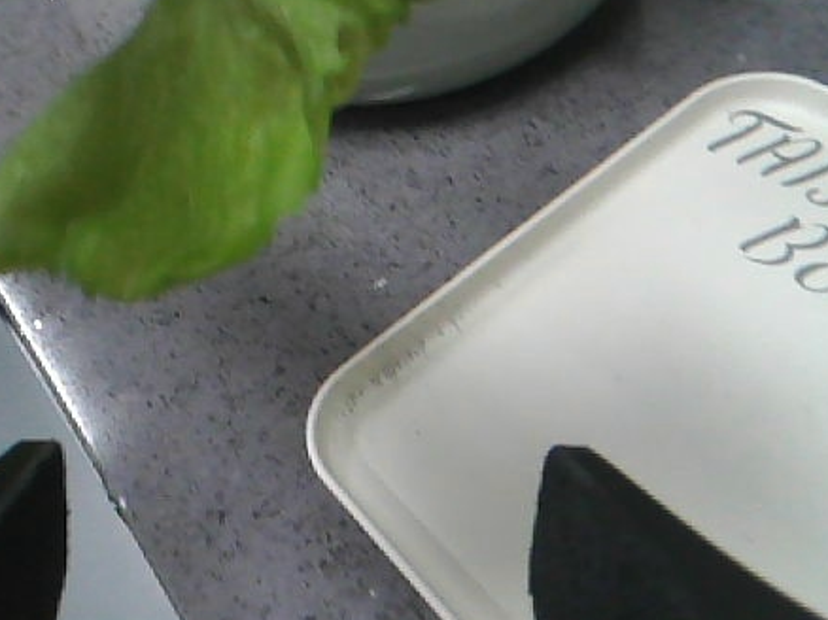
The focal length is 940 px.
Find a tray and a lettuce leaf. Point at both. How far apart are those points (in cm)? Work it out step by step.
Tray: at (696, 318), depth ≈ 35.5 cm
Lettuce leaf: at (159, 171), depth ≈ 16.7 cm
Difference across the image ≈ 17.6 cm
Depth difference = 35.5 − 16.7 = 18.8 cm
Straight-line distance = √(difference across the image² + depth difference²) = √(17.6² + 18.8²) = 25.8 cm
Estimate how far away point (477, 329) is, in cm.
37.3
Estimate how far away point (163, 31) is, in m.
0.160
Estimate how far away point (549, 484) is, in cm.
11.4
